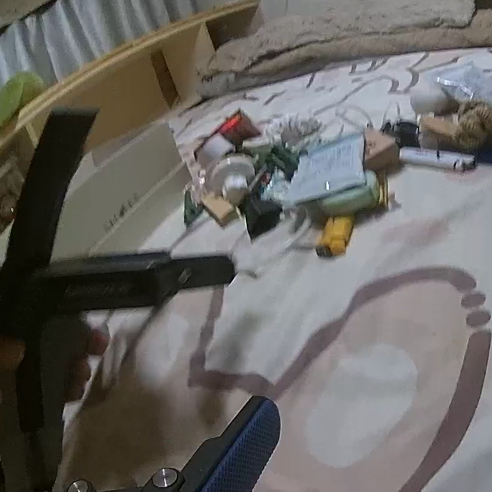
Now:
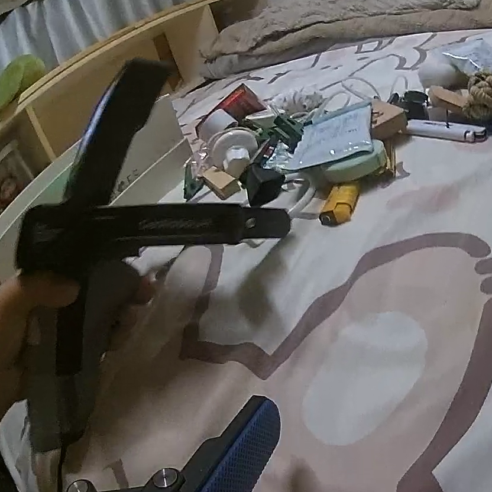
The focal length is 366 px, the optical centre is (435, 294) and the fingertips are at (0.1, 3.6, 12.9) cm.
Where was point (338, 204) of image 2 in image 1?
[333, 237]
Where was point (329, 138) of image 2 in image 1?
[323, 170]
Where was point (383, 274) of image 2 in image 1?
[377, 307]
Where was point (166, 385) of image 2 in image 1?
[175, 411]
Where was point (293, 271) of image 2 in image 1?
[292, 304]
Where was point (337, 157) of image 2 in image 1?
[332, 190]
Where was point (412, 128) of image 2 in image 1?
[404, 156]
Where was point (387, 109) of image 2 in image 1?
[379, 139]
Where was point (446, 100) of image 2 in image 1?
[436, 130]
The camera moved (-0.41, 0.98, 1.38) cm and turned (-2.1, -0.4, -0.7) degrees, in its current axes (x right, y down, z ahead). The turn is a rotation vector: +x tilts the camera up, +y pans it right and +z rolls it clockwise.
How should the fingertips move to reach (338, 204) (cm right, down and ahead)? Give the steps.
Same point in image 1: (333, 237)
Lens distortion: too large to triangulate
Depth ≈ 22.4 cm
Right of the camera ≈ -6.2 cm
Down from the camera ≈ -5.8 cm
Offset = (right, down, depth) − fingertips = (-6.2, -5.8, 22.4) − (0.1, 3.6, 12.9) = (-6.3, -9.4, 9.5) cm
Is that point where the fingertips would close? no
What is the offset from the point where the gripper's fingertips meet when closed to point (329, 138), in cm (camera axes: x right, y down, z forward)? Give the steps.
Same point in image 1: (323, 170)
Lens distortion: too large to triangulate
Depth ≈ 25.5 cm
Right of the camera ≈ -8.2 cm
Down from the camera ≈ -12.0 cm
Offset = (right, down, depth) − fingertips = (-8.2, -12.0, 25.5) − (0.1, 3.6, 12.9) = (-8.3, -15.6, 12.6) cm
Is that point where the fingertips would close? no
